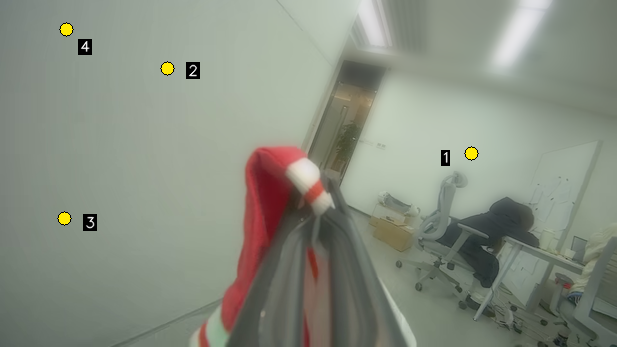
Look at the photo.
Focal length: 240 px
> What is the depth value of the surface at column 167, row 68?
~49 cm.
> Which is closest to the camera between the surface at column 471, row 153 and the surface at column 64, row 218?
The surface at column 64, row 218.
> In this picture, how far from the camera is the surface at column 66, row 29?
~35 cm.
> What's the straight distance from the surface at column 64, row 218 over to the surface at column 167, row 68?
~36 cm.
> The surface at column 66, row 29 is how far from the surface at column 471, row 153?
~413 cm.
